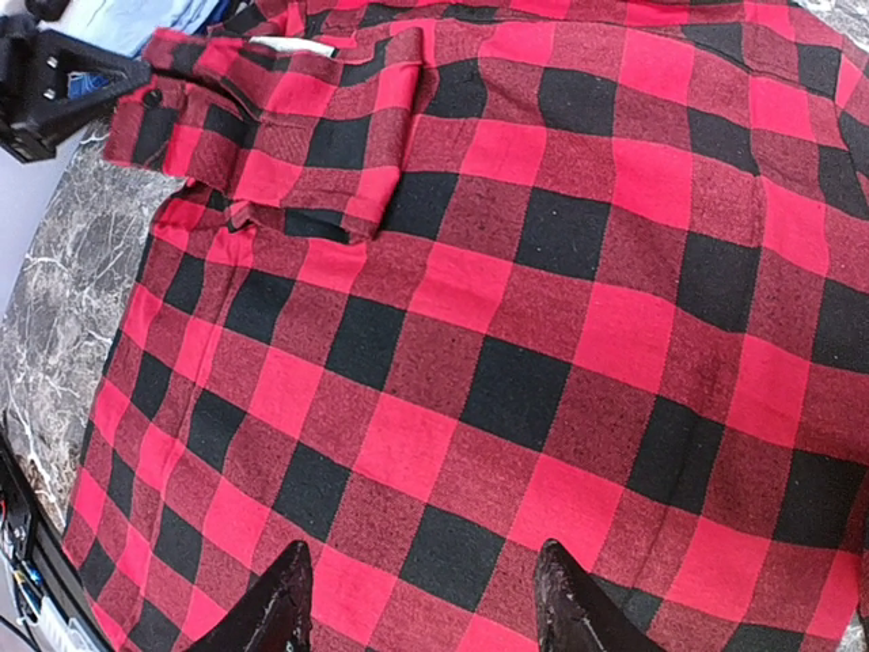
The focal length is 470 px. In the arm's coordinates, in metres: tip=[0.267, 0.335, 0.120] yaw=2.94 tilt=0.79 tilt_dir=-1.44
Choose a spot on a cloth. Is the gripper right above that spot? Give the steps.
Cloth: at (503, 279)
Spot straight below the gripper: (500, 511)
Error right in the picture ≈ 0.005 m
Error up in the picture ≈ 0.105 m
Picture right, in the arm's axes = (cos(yaw), sin(yaw)) = (cos(2.94), sin(2.94)) = (-0.980, 0.200)
Picture up, in the arm's axes = (-sin(yaw), cos(yaw)) = (-0.200, -0.980)
Move = error right × picture right + error up × picture up = 0.005 × (-0.980, 0.200) + 0.105 × (-0.200, -0.980) = (-0.026, -0.102) m
Goal = tip + move = (0.267, 0.335) + (-0.026, -0.102) = (0.241, 0.233) m
Distance to move = √((-0.026)² + (-0.102)²) = 0.105 m
Lined up (within 0.02 m)? 0.105 ≥ 0.02, so no
